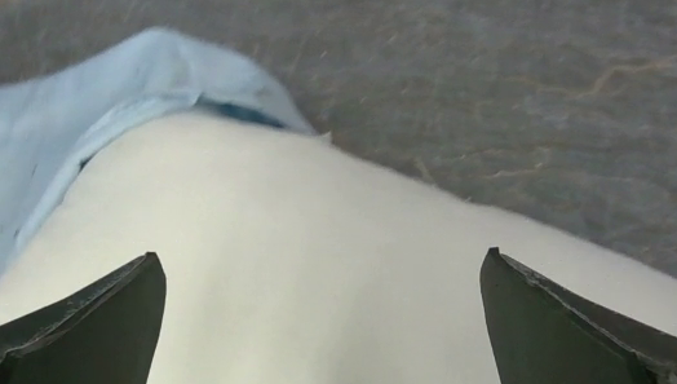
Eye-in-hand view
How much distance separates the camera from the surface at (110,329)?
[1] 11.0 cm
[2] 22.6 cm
[1] 11.0 cm
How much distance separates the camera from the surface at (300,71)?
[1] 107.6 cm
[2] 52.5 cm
[2] 52.5 cm
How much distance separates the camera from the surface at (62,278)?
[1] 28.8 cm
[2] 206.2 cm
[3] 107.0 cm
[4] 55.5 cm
[1] 28.8 cm
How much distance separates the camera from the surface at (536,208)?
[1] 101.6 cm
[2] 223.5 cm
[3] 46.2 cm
[3] 46.2 cm
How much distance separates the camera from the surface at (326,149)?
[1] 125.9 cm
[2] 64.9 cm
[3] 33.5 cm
[3] 33.5 cm
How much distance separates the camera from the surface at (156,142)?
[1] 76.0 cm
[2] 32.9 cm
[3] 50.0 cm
[2] 32.9 cm
